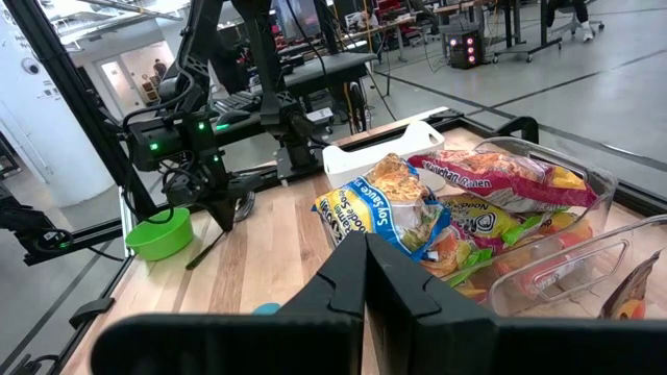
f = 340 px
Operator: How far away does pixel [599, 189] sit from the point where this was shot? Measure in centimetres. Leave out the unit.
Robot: 34.4
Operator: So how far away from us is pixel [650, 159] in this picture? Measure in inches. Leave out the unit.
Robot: 75.4
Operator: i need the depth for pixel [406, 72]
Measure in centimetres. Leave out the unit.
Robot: 553.9
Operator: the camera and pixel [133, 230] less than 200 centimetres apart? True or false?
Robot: true
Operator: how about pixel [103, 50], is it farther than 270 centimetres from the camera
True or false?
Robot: true
